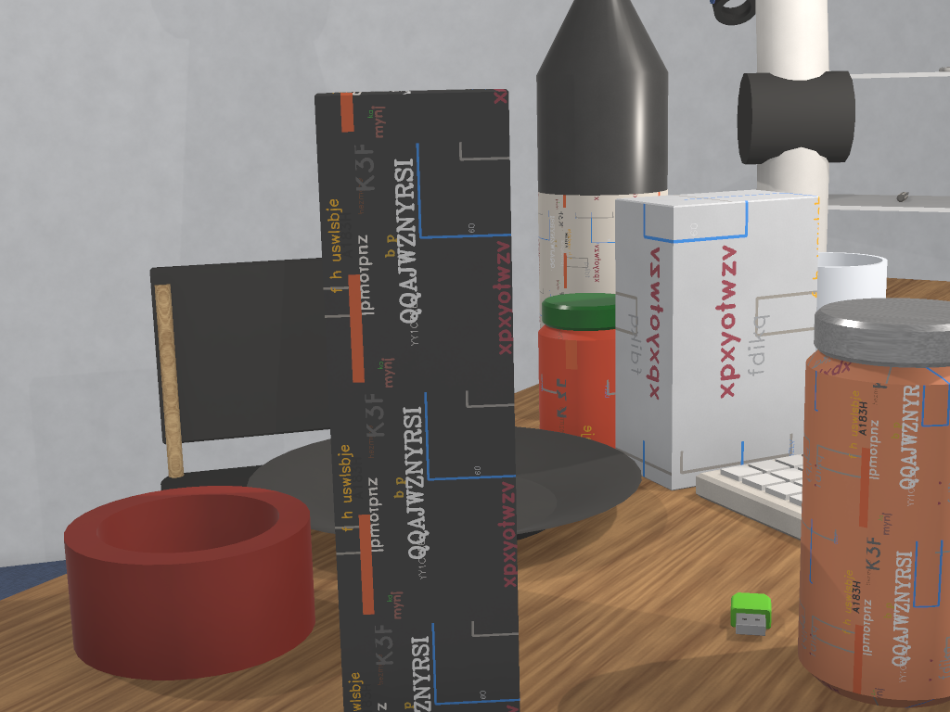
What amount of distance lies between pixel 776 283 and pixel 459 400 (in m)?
0.362

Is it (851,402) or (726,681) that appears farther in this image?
(726,681)

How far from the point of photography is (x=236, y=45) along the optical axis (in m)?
3.207

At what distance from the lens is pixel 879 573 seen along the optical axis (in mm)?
463

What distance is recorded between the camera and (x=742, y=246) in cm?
72.7

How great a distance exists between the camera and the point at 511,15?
3381 millimetres

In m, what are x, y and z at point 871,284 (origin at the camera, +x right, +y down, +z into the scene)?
(0.262, -0.047, 0.862)

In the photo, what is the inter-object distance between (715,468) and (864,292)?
19.6 cm

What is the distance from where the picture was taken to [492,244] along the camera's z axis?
1.376 feet

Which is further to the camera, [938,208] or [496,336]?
[938,208]

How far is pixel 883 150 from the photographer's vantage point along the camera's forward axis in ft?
12.309

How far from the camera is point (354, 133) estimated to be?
410mm

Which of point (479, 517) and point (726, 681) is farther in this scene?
point (726, 681)

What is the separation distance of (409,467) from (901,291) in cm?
108.6

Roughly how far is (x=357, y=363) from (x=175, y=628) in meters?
0.155

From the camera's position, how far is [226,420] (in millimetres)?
2440

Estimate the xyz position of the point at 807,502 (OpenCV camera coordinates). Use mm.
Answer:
(124, 54, 486)
